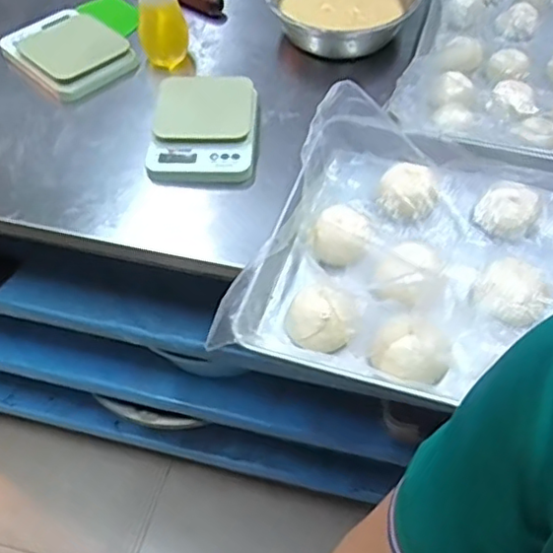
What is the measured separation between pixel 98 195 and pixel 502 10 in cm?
69.0

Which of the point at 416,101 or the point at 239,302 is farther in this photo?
the point at 416,101

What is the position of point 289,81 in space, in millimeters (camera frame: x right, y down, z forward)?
(21, -312, 1062)

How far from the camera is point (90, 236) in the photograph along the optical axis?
84.1cm

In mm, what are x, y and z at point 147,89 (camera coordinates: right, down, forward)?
(-202, -292, 1038)

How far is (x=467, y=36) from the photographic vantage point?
1.026 m

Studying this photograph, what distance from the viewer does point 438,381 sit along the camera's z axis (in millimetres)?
671

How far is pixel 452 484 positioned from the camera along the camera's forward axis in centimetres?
30.1

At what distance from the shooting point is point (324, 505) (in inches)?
53.39

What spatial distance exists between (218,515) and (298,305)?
0.858 m

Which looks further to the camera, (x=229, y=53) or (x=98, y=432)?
(x=98, y=432)

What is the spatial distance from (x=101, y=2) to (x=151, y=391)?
72.1 cm

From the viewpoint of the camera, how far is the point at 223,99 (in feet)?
3.112

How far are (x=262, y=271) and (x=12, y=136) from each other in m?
0.479

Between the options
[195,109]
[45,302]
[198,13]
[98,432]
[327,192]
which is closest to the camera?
[327,192]

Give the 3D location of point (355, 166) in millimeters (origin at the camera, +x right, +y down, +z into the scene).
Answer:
(107, -149, 887)

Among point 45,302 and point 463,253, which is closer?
point 463,253

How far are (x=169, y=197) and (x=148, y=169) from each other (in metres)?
0.053

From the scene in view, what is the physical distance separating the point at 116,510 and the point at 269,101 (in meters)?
0.969

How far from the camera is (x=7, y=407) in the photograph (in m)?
1.453

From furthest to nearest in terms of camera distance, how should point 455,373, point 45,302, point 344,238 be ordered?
point 45,302
point 344,238
point 455,373

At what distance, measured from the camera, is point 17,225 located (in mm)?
858

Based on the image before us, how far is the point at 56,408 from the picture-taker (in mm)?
1408
